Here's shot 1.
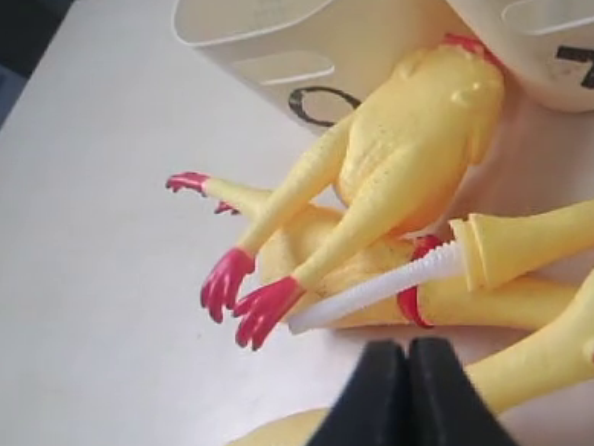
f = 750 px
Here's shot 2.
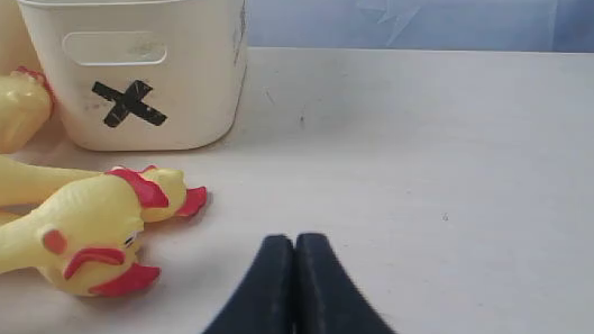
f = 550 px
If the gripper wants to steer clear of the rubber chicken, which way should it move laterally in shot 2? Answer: right
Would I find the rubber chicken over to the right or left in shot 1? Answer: right
